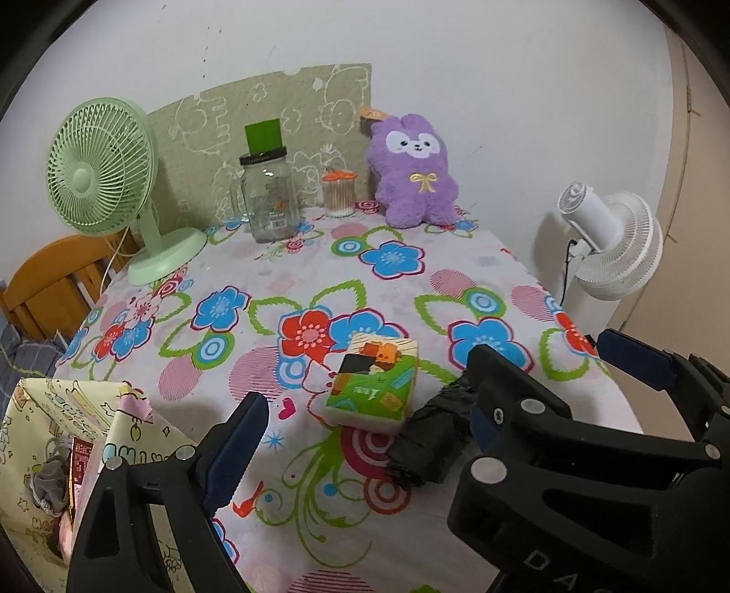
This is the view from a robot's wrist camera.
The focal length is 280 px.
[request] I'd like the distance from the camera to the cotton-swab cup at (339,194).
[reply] It's 42.4 centimetres away.
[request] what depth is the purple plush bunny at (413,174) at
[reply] It's about 37.4 centimetres away.
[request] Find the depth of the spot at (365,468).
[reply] 16.2 centimetres, roughly.
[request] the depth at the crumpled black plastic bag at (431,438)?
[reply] Approximately 14.6 centimetres.
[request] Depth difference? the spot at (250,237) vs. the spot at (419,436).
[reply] Just about 26.7 centimetres.
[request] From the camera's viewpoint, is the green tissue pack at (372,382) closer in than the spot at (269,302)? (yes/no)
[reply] Yes
